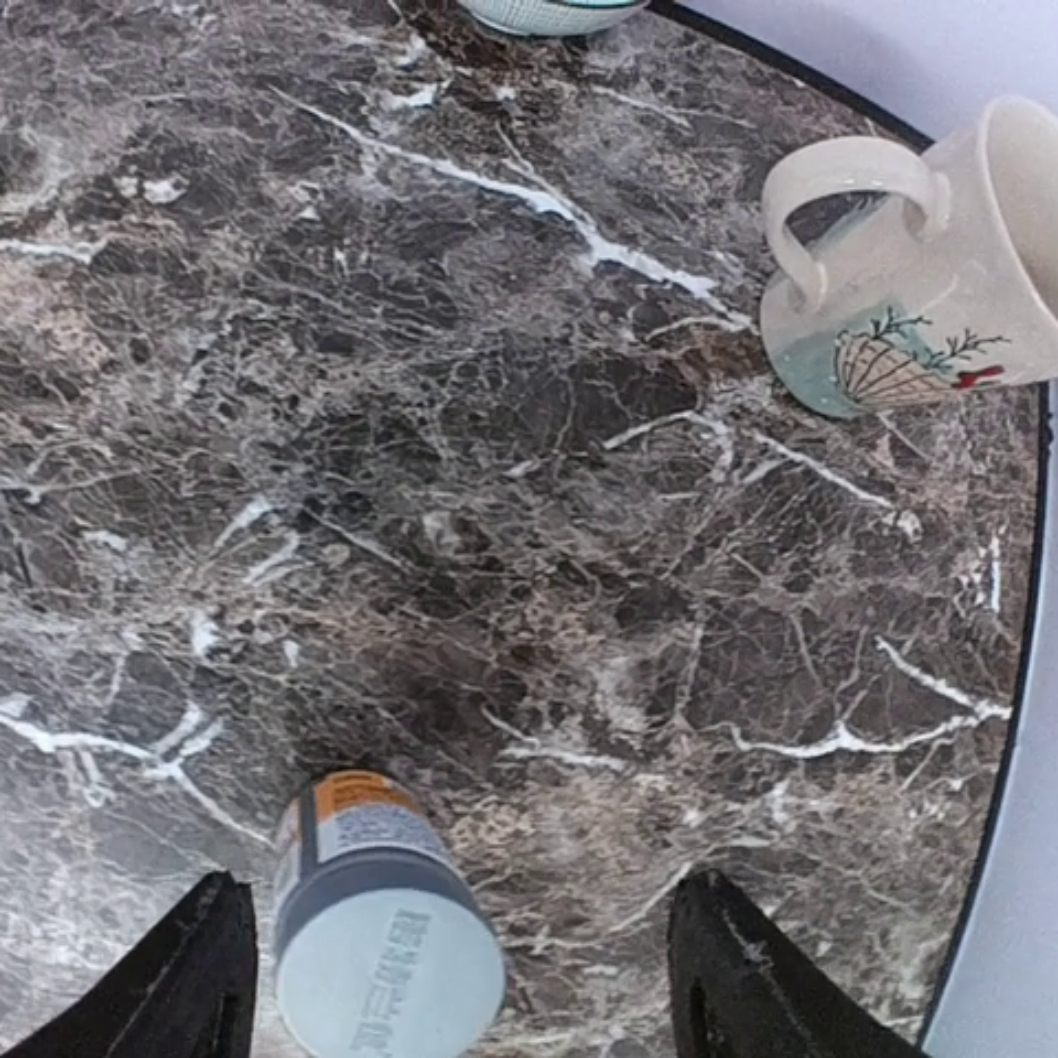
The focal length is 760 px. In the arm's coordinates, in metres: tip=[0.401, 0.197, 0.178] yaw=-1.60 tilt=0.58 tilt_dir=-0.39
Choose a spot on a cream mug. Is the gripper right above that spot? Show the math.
Cream mug: at (955, 274)
Going straight down, the gripper lands at: (357, 723)
Gap right in the picture: about 0.160 m
Gap up in the picture: about 0.134 m
Picture right, in the arm's axes = (cos(yaw), sin(yaw)) = (cos(-1.60), sin(-1.60)) = (-0.029, -1.000)
Picture up, in the arm's axes = (-sin(yaw), cos(yaw)) = (1.000, -0.029)
Move = gap right * picture right + gap up * picture up = 0.160 * (-0.029, -1.000) + 0.134 * (1.000, -0.029) = (0.129, -0.164) m
New position = tip + move = (0.401, 0.197) + (0.129, -0.164) = (0.530, 0.033) m
Length of the move = sqrt(0.129^2 + (-0.164)^2) = 0.209 m
Lined up (within 0.02 m)? 0.209 >= 0.02, so no
